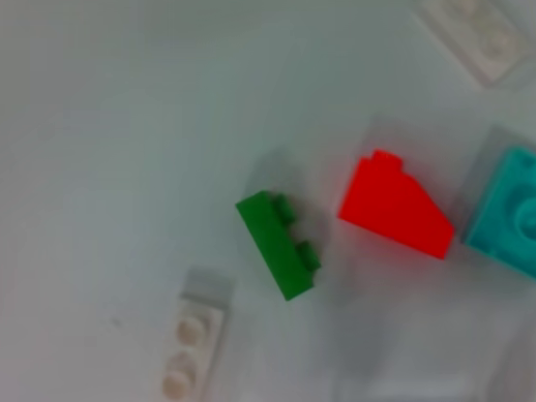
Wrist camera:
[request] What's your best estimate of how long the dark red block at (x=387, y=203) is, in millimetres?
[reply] 29 mm.
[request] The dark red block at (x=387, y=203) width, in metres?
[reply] 0.019 m.
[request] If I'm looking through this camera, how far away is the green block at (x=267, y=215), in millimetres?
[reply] 185 mm.
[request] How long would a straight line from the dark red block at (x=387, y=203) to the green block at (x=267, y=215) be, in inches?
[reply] 1.4 in.
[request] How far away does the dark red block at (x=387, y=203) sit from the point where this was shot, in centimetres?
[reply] 18.5 cm.
